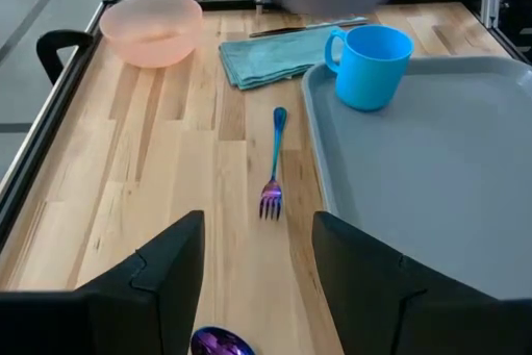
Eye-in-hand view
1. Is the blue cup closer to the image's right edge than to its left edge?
Yes.
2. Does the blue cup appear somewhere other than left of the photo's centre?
Yes.
